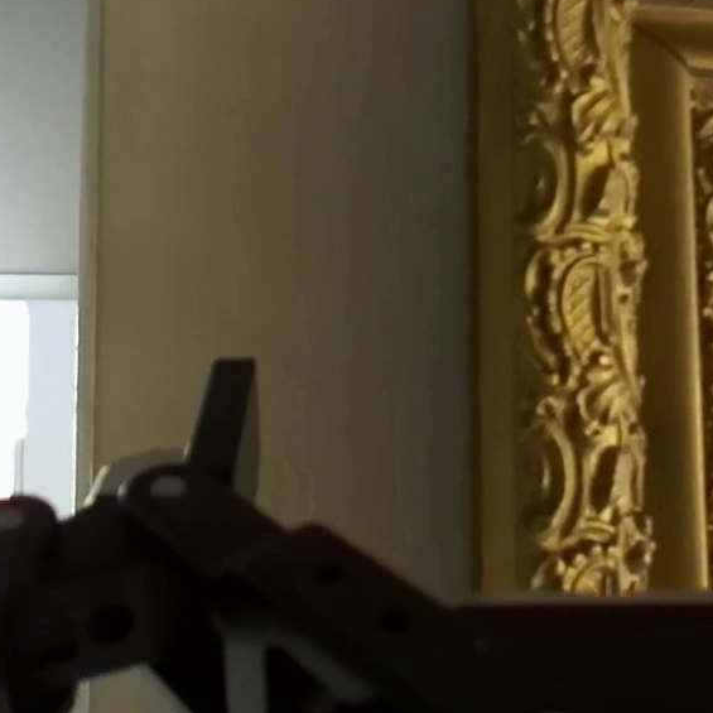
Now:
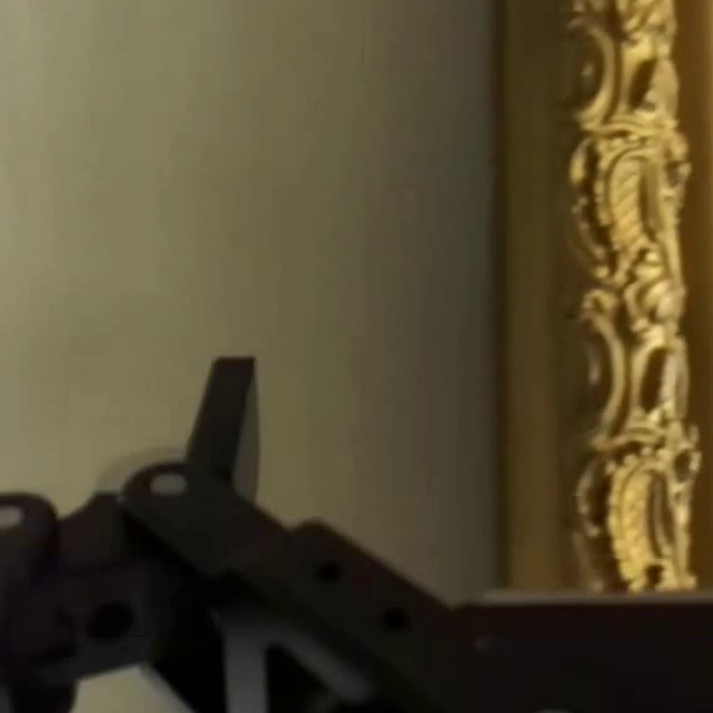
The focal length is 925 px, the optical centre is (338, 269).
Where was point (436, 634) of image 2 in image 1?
on the gripper
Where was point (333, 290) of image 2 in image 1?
[446, 294]
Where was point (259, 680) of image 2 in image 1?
on the gripper
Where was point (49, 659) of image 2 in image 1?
on the gripper
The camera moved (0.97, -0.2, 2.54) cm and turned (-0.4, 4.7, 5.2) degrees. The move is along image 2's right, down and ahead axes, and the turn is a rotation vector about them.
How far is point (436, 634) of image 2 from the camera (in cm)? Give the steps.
Same point in image 1: it moves with the camera, so can't triangulate
Depth by eye ≈ 8.2 cm
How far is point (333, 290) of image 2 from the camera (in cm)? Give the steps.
Same point in image 1: (446, 294)
Lens distortion: small
Corrected for the turn = (446, 294) rotated by (0.4, -4.7, -5.2) degrees = (371, 281)
Parallax in x = 371 - 333 = 38 px
Pixels from centre = 371 - 338 = 33 px
Depth = (focal length * move right - pixels from centre * move ahead) / parallax = (925 * 0.97 - 33 * 2.54) / 38 = (897.25 - 83.82) / 38 = 813.43 / 38 = 21.4 cm
